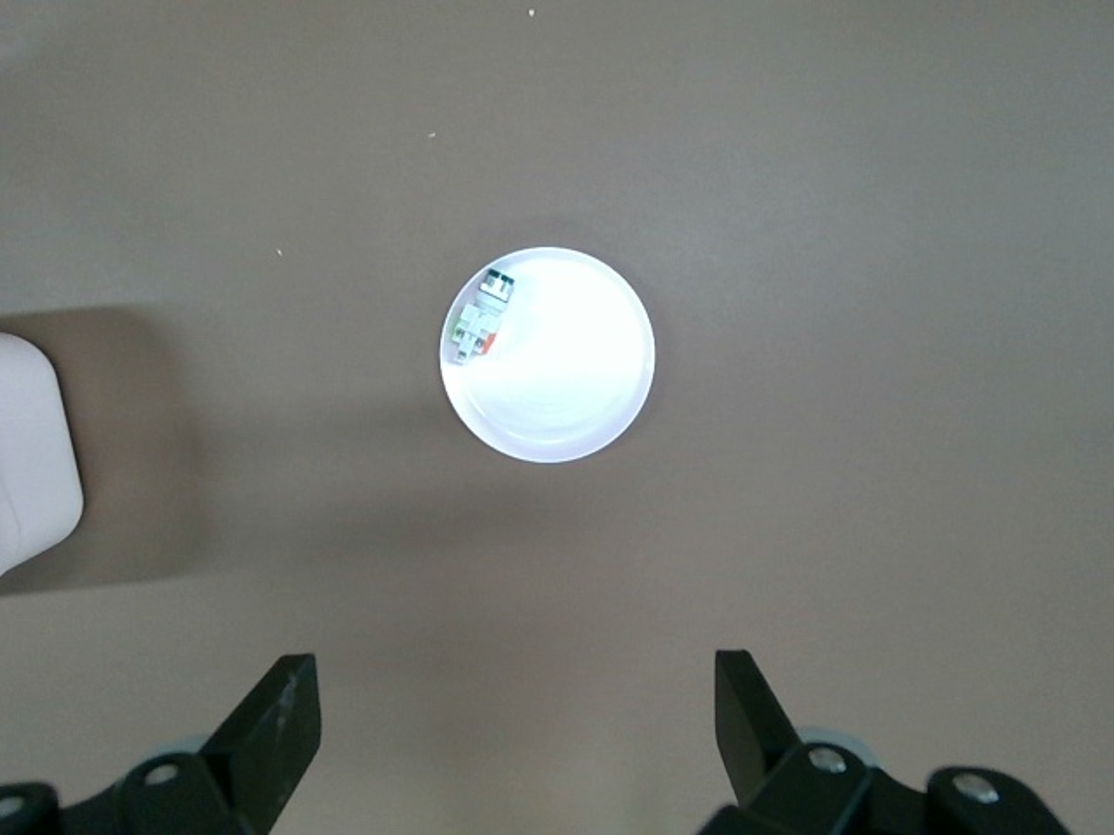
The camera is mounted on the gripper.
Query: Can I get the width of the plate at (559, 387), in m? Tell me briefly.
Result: 0.182 m or so.
